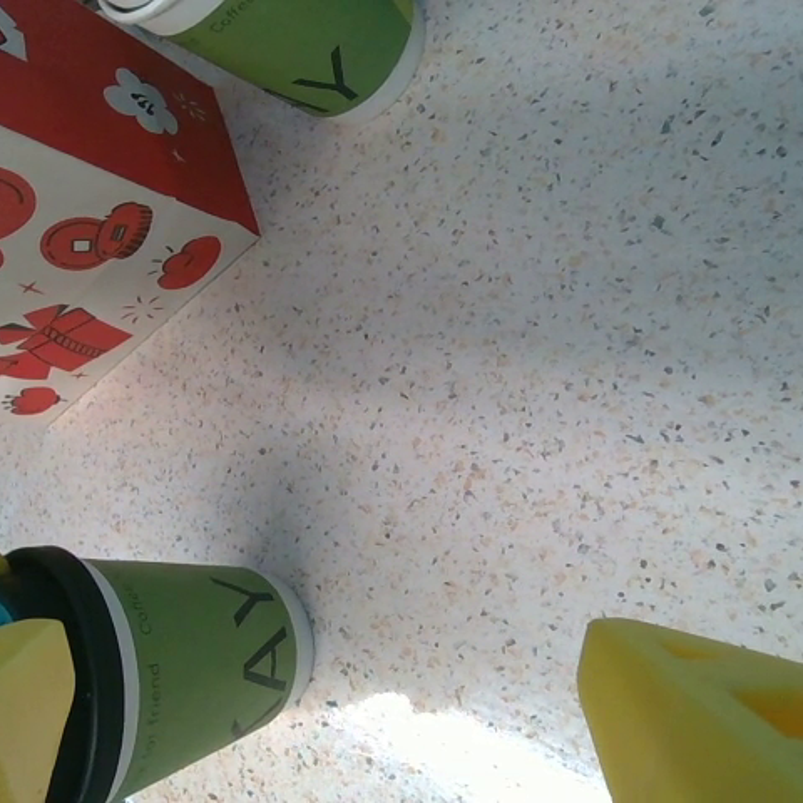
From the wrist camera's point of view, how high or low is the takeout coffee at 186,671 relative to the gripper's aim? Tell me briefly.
That's 9.6 centimeters down, gripper frame.
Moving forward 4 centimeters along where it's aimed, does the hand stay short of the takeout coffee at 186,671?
yep
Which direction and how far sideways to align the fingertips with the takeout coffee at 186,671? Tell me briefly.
4.3 centimeters left, approximately.
